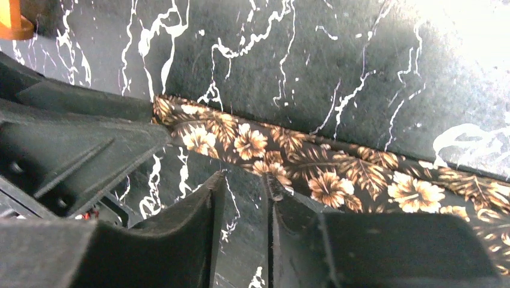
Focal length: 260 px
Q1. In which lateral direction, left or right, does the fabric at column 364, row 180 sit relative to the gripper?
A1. right

